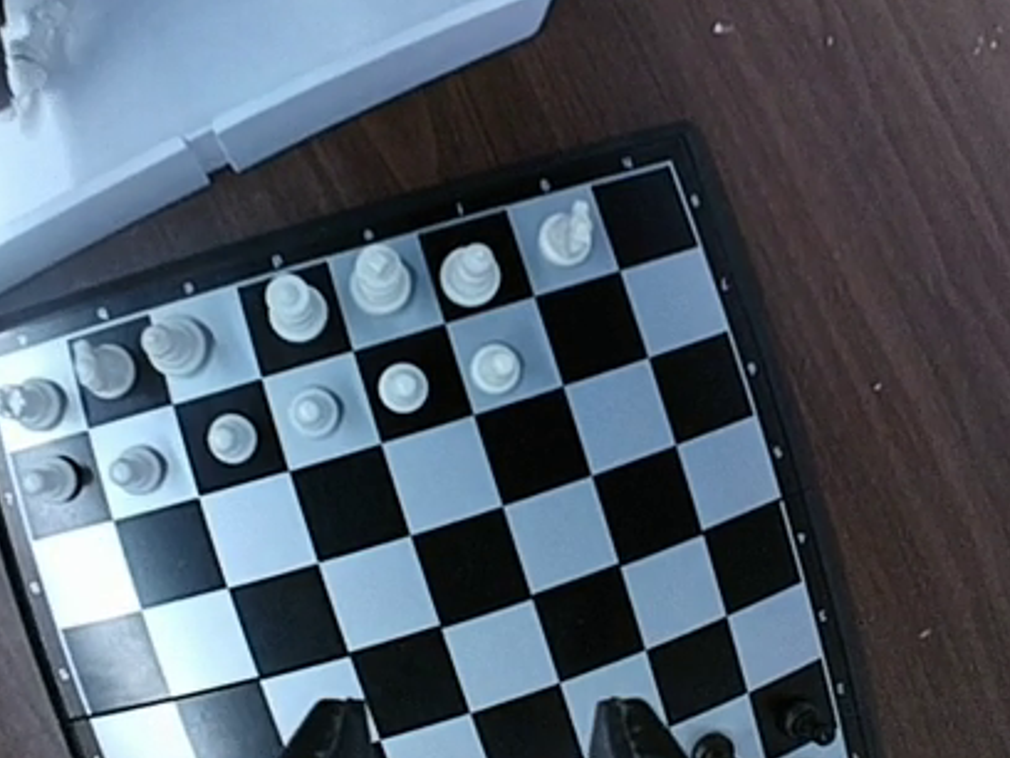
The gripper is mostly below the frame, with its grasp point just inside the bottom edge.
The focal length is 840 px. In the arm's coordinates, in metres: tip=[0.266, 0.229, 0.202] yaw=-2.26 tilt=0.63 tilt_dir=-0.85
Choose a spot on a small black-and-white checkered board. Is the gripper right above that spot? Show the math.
Small black-and-white checkered board: at (456, 523)
Where the gripper would land: (419, 572)
Error right in the picture: about 0.011 m
Error up in the picture: about 0.016 m
Picture right, in the arm's axes = (cos(yaw), sin(yaw)) = (cos(-2.26), sin(-2.26)) = (-0.636, -0.772)
Picture up, in the arm's axes = (-sin(yaw), cos(yaw)) = (0.772, -0.636)
Move = error right * picture right + error up * picture up = 0.011 * (-0.636, -0.772) + 0.016 * (0.772, -0.636) = (0.005, -0.019) m
New position = tip + move = (0.266, 0.229) + (0.005, -0.019) = (0.271, 0.210) m
Length of the move = sqrt(0.005^2 + (-0.019)^2) = 0.01965 m
Lined up (within 0.02 m)? 0.01965 < 0.02, so yes
